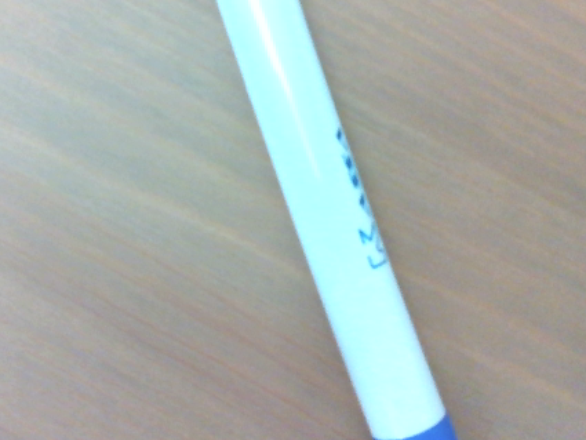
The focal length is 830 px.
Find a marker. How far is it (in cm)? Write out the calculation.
Pixel: (328, 196)
Edge pixels: (300, 239), (373, 212)
Size in pixels = √((373 - 300)² + (239 - 212)²) = 78 px
Physical size ≈ 1.6 cm
Distance = focal length · physical size / size in pixels = 830 · 1.6 / 78 = 17.0 cm
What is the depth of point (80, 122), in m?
0.173
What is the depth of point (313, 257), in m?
0.170
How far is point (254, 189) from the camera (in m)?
0.177
